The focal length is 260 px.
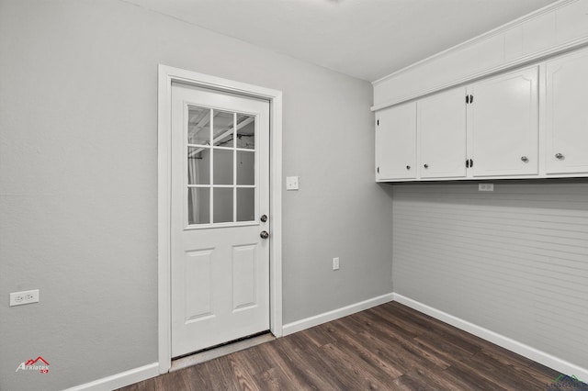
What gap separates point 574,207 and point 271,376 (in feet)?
8.16

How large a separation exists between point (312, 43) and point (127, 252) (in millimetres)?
2160

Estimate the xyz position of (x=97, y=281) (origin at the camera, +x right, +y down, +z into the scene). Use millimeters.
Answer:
(-1263, 553, 1693)

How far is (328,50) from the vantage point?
233 cm

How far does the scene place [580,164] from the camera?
165cm

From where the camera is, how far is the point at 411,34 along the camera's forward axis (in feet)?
6.85

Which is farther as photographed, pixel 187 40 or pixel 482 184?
pixel 482 184

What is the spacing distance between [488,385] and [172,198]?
2.58 meters

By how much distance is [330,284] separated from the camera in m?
2.72

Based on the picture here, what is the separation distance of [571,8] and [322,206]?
2.19m

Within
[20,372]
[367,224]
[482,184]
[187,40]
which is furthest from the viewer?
[367,224]

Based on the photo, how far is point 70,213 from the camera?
5.31 feet

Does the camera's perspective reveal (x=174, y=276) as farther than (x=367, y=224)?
No

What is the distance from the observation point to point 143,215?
72.2 inches

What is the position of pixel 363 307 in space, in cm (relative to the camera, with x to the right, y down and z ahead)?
(77, 124, 293)

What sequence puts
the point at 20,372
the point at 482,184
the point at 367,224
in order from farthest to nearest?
the point at 367,224, the point at 482,184, the point at 20,372

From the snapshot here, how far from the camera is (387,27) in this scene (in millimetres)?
2010

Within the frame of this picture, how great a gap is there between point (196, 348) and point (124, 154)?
1.57 metres

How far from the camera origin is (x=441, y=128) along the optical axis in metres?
2.41

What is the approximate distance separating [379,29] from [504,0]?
2.54ft

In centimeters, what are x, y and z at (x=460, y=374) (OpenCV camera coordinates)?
(120, 128, 189)

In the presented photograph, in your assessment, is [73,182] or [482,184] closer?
[73,182]

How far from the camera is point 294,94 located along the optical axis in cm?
247
